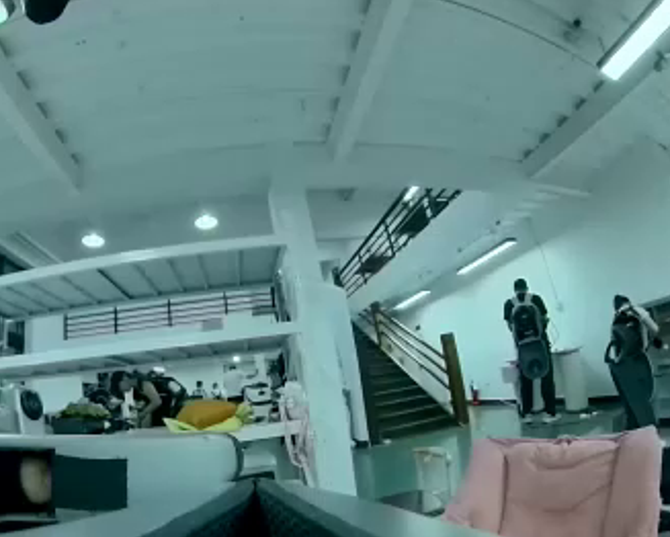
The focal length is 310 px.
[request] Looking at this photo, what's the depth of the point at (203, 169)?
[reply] The depth is 213.3 centimeters.
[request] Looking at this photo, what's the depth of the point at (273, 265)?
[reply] The depth is 169.1 centimeters.
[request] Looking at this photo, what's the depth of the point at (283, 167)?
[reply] The depth is 225.6 centimeters.
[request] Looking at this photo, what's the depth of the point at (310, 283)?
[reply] The depth is 184.3 centimeters.
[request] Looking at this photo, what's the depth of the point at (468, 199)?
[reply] The depth is 365.9 centimeters.
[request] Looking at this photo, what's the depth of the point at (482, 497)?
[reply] The depth is 84.1 centimeters.
